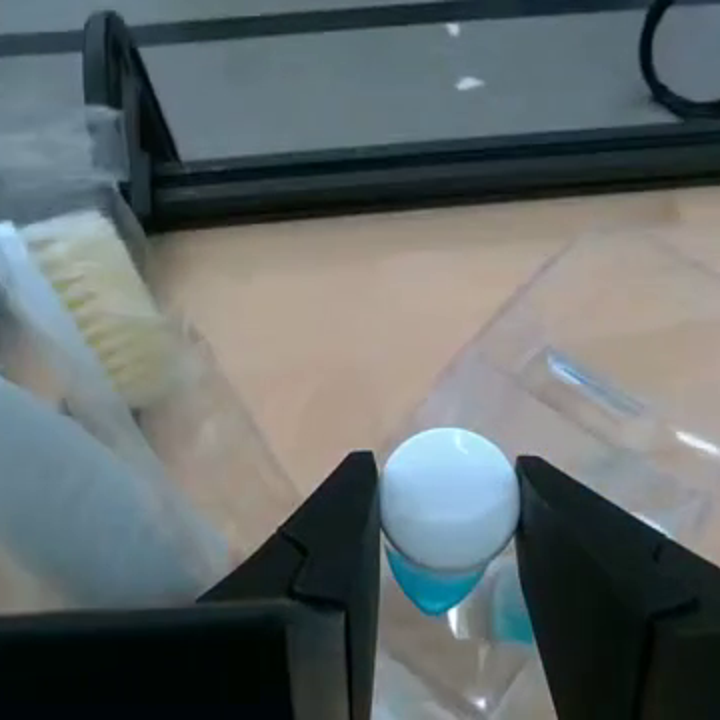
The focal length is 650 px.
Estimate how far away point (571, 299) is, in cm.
26.0
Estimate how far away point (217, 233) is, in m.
0.273
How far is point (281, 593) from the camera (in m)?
0.063
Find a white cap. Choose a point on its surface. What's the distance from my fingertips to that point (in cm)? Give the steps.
Where the fingertips would meet: pixel (453, 479), depth ≈ 11.0 cm
White cap: pixel (449, 479), depth ≈ 9.7 cm
Ahead = object depth − fingertip depth = 9.7 − 11.0 = -1.3 cm
Right of the fingertips ≈ -0.2 cm
Down from the fingertips ≈ -0.2 cm
Total distance = √(ahead² + right² + down²) = √((-1.3)² + (-0.2)² + (-0.2)²) = 1.3 cm
